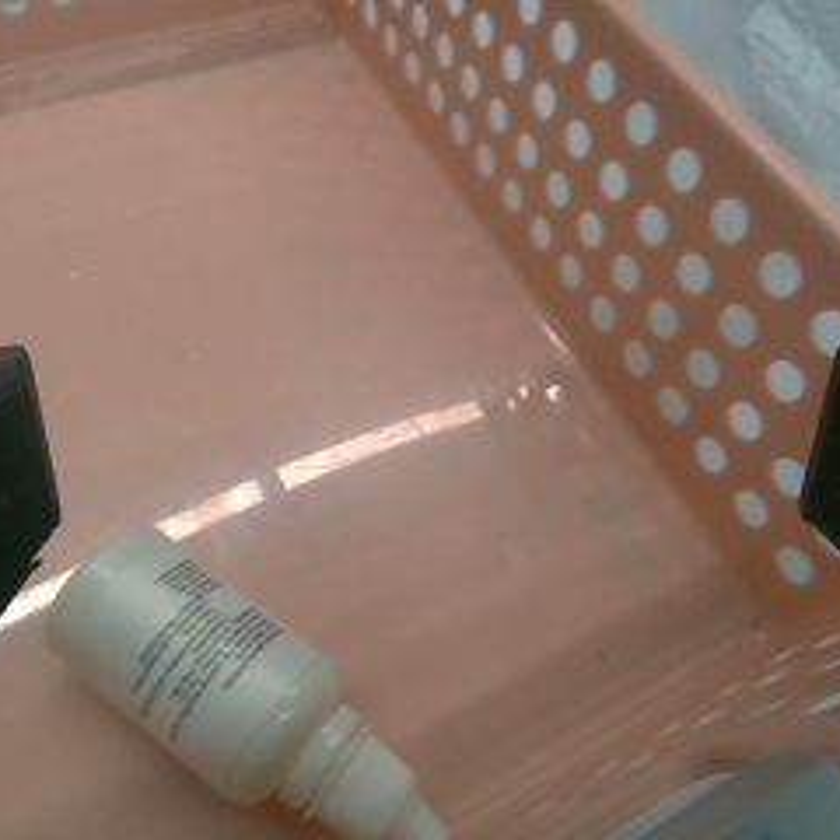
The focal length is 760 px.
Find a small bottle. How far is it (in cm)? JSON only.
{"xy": [215, 677], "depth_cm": 13.6}
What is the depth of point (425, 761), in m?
0.160
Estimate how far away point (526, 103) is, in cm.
19.3
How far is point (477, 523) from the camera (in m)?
0.186
